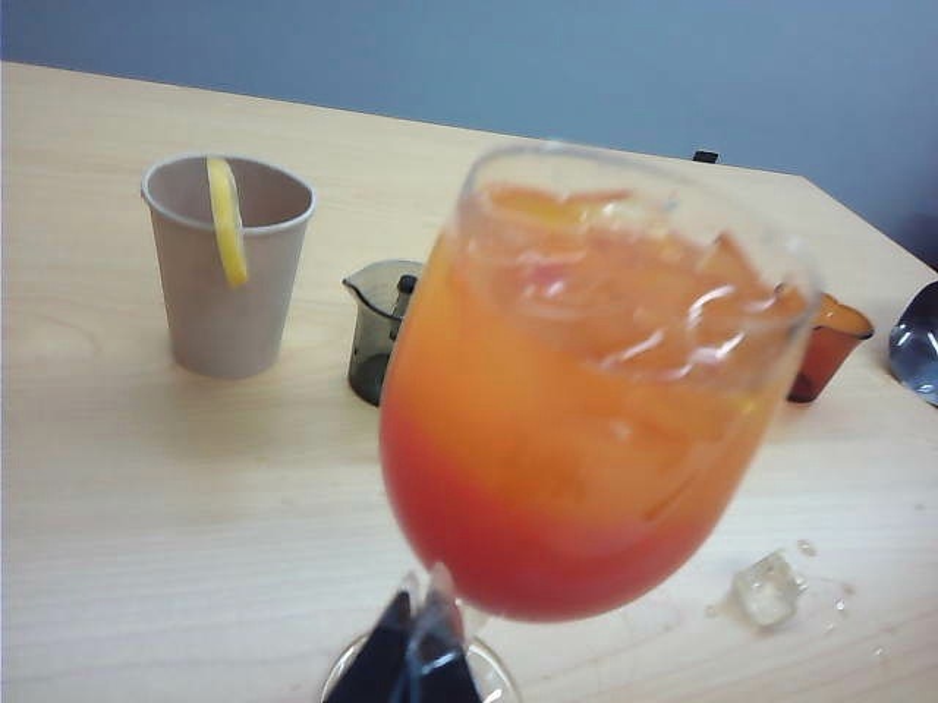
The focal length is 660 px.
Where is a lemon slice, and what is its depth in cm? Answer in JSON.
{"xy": [224, 220], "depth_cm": 25.2}
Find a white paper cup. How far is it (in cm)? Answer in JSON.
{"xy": [220, 325], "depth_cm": 31.5}
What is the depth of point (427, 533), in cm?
12.8
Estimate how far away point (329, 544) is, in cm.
28.1
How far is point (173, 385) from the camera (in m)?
0.330
